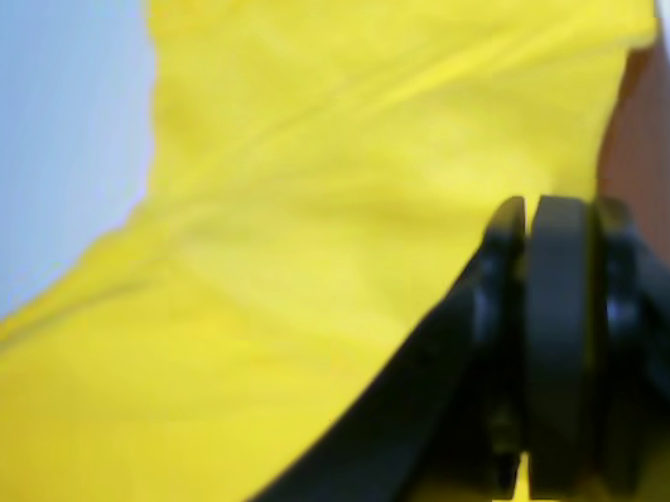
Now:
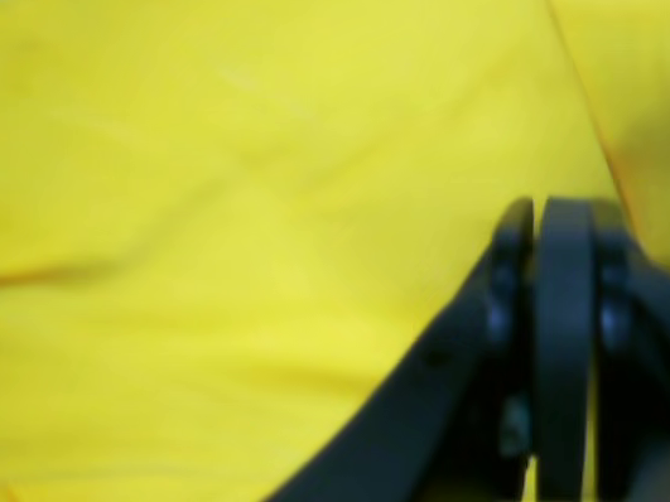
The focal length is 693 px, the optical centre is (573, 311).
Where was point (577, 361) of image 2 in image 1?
on the gripper
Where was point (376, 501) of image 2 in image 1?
on the gripper
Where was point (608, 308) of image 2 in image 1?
on the gripper
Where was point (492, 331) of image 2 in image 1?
on the gripper
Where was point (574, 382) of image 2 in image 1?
on the gripper
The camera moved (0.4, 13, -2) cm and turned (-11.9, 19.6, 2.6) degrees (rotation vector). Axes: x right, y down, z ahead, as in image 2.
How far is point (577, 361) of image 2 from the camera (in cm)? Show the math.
In image 1: it moves with the camera, so can't triangulate
Estimated depth ~ 8.9 cm
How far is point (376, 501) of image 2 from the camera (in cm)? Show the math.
In image 1: it moves with the camera, so can't triangulate
Estimated depth ~ 6.4 cm
